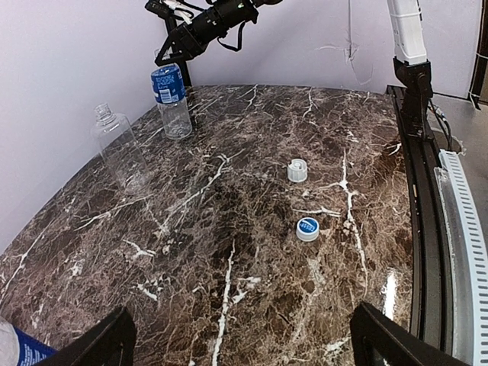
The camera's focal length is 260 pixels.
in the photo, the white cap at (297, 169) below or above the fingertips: above
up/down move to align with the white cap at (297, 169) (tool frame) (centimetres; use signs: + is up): -6.0
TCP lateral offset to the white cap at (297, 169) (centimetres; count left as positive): -9.2
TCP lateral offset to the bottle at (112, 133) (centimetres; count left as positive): 20.7
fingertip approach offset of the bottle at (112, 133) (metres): 0.322
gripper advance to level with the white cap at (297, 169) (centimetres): 32.3
